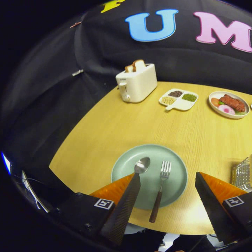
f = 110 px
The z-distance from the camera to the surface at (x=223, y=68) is 0.409 m.
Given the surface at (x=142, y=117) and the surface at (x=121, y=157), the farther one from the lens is the surface at (x=142, y=117).
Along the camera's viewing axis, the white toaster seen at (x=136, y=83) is 0.474 m out.
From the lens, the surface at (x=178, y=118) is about 0.393 m away.
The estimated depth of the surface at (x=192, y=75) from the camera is 0.567 m.
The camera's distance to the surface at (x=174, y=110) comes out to 0.438 m.
